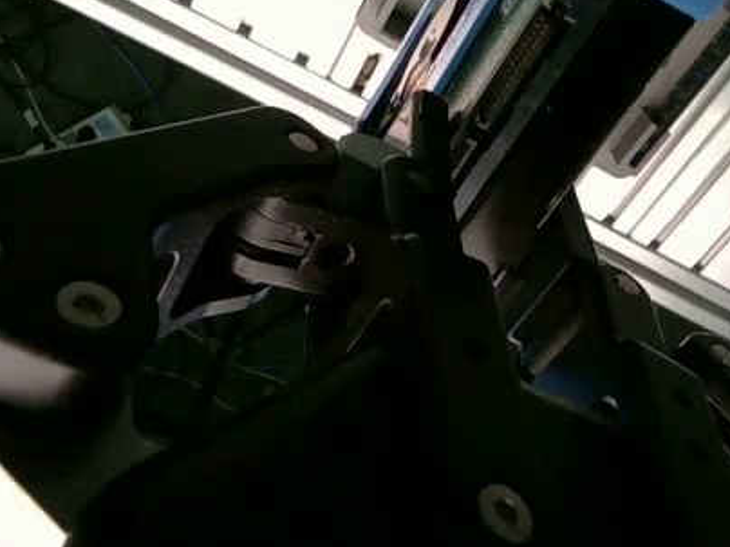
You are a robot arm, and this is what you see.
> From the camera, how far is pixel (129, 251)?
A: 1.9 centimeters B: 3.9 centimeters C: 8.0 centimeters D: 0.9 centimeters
C: 8.0 centimeters
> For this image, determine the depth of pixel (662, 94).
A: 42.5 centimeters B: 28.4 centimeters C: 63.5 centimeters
A: 42.5 centimeters
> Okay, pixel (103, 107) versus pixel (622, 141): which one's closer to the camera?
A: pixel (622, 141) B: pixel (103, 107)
A: pixel (622, 141)
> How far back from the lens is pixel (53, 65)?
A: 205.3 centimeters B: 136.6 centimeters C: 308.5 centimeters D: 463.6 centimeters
B: 136.6 centimeters
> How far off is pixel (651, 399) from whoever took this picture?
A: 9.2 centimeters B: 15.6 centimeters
A: 9.2 centimeters
